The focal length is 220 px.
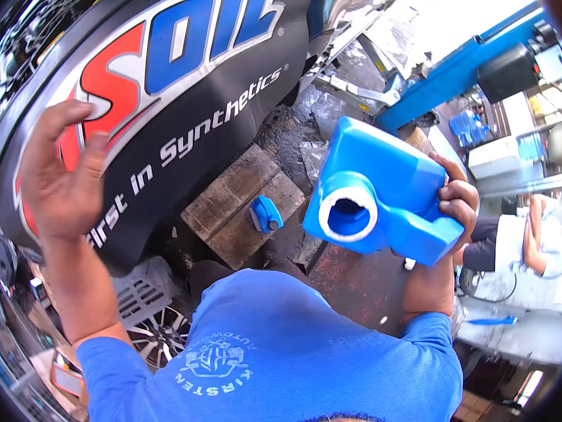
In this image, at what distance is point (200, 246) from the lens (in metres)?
1.453

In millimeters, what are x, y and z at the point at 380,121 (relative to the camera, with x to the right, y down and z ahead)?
(808, -706, 1500)

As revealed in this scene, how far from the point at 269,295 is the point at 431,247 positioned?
275 mm

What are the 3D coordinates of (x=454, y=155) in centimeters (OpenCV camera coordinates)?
(205.1, -61.7, 187.2)

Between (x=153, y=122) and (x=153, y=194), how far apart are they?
0.129 metres

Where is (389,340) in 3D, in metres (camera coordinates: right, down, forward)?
(0.140, 0.168, 0.216)

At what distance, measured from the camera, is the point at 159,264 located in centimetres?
102.5

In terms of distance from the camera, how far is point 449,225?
14.0 cm

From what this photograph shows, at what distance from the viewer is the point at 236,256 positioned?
1019 millimetres

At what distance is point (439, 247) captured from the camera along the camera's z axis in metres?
0.116

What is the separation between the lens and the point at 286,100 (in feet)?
3.340

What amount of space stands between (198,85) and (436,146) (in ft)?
7.918

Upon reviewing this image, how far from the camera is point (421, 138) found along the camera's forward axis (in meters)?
1.747

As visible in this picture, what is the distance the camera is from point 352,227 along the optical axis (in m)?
0.140

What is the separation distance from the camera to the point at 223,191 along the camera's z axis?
1.031 m

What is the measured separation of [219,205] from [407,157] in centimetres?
97.2
